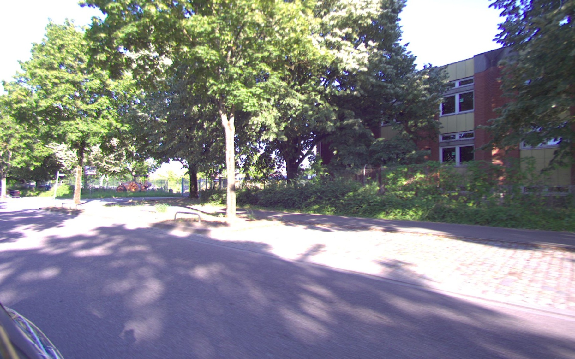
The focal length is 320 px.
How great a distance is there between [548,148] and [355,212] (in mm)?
13237

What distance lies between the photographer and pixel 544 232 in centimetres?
889

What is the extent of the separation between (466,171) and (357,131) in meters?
6.30

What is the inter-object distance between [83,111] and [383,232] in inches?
946

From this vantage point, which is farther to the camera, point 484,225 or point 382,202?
point 382,202

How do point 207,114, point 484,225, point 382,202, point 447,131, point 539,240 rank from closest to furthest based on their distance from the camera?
point 539,240 < point 484,225 < point 382,202 < point 207,114 < point 447,131

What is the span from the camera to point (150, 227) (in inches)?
455

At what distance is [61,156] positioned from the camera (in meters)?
41.3

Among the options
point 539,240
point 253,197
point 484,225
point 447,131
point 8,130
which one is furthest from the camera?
point 8,130

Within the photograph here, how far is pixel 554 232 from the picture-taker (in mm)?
8919

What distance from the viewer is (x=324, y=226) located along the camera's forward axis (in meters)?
10.9

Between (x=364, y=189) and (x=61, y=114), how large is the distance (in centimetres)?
2045

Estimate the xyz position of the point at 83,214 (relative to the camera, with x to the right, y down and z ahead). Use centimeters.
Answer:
(-1065, 176, 1636)

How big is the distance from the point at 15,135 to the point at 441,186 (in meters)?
43.0

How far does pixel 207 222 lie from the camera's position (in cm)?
1059

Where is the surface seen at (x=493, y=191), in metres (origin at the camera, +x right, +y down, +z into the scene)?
(7.64, 0.45, 11.80)

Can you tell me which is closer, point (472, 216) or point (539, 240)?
point (539, 240)

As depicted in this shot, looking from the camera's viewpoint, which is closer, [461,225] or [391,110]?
[461,225]

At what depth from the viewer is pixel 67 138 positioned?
21342 millimetres

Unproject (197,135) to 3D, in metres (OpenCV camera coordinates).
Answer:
(-5.72, -2.70, 19.89)

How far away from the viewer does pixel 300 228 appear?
10.7 metres

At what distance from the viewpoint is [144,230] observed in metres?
11.0

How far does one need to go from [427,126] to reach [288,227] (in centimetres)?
1389
